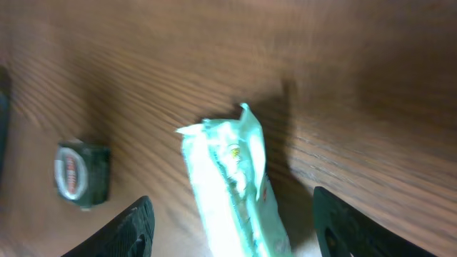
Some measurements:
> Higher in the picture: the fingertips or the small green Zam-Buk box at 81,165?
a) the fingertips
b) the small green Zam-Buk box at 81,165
b)
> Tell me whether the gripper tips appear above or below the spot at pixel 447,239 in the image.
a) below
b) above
b)
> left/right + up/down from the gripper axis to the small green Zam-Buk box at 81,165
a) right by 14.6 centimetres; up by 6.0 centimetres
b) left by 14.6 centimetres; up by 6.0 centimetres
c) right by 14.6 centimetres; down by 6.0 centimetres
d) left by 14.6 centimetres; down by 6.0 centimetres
d)
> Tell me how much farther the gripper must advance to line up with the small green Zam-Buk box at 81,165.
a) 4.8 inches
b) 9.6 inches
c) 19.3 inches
a)
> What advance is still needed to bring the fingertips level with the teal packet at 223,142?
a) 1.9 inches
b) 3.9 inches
a)
